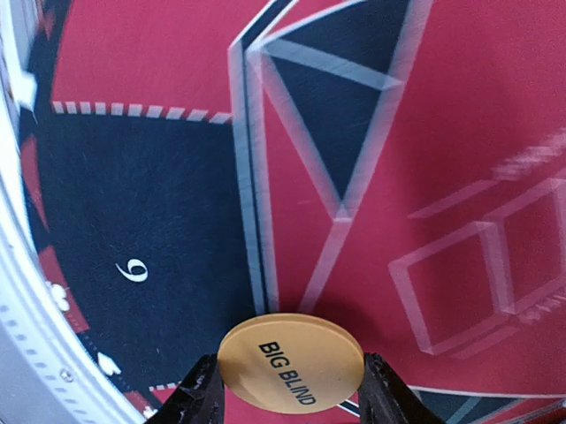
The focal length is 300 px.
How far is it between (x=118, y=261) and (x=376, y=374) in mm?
97

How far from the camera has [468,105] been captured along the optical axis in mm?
75

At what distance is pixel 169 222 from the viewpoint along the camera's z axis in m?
0.09

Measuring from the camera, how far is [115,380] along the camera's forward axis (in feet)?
0.40

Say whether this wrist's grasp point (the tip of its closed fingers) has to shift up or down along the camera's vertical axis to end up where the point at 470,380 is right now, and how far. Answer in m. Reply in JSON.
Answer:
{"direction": "down", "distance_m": 0.021}

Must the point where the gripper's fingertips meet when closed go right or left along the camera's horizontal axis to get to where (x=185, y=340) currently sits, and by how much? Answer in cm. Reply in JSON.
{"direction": "left", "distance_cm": 4.2}

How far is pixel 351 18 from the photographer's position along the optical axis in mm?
72

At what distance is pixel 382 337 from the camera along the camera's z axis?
3.87 inches

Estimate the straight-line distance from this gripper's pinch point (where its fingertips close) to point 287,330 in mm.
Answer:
24

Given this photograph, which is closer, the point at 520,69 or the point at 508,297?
the point at 520,69

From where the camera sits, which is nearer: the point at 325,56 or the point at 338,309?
the point at 325,56

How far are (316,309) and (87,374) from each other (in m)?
0.14

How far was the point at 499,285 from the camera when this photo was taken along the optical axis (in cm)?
8.9

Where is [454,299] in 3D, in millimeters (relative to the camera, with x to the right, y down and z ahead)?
(59, 32, 92)

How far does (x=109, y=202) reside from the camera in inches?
3.70

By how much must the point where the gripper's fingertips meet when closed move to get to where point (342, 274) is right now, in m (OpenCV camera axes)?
(0.016, -0.034, 0.001)

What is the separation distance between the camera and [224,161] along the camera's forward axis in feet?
0.28

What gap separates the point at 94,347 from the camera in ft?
0.38

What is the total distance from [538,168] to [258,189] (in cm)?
9.4

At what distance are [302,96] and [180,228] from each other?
5.6cm

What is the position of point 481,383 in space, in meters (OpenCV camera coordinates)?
(0.090, 0.080, 0.102)

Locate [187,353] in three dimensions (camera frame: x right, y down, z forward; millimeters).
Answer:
(-41, 59, 109)

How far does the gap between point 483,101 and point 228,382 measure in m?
0.12

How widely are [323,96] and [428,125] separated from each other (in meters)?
0.03
